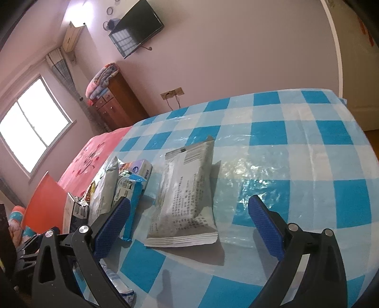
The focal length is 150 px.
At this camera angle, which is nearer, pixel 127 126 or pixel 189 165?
pixel 189 165

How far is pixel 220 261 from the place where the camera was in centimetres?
10.9

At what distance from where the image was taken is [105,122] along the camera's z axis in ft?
7.745

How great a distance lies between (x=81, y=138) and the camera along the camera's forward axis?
218.3cm

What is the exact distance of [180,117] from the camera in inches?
13.80

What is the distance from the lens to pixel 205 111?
1.051 feet

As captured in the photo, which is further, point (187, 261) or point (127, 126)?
point (127, 126)

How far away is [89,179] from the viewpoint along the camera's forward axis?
66.8 centimetres

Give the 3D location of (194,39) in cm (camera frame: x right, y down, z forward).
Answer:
(2.8, -103.7, 98.7)

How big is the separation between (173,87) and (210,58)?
0.591 m

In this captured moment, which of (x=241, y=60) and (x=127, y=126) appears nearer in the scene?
(x=241, y=60)

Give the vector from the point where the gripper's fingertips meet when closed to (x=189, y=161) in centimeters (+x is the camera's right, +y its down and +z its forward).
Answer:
(-0.3, -3.2, 4.8)

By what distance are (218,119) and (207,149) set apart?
11.7 cm

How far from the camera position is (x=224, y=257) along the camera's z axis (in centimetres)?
11.0

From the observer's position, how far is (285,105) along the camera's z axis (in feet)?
0.708

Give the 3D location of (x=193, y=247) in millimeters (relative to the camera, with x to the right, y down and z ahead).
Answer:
(3, 93, 131)

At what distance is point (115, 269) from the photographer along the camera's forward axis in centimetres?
13.4

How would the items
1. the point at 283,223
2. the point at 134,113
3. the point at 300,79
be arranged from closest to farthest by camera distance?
the point at 283,223 < the point at 300,79 < the point at 134,113

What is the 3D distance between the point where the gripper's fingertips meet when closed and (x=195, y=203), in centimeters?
0.9

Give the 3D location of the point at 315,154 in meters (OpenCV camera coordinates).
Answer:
(0.155, -0.003, 0.132)

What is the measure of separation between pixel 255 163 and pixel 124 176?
0.610ft

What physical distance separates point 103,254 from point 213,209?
0.120 m

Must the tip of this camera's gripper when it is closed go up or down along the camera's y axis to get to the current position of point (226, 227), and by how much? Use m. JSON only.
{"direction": "down", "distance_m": 0.035}

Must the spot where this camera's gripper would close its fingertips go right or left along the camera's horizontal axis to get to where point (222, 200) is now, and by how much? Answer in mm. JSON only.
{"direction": "right", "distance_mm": 35}

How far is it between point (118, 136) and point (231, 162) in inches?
32.94

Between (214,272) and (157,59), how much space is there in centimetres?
170.8

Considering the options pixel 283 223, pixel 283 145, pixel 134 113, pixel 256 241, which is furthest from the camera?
pixel 134 113
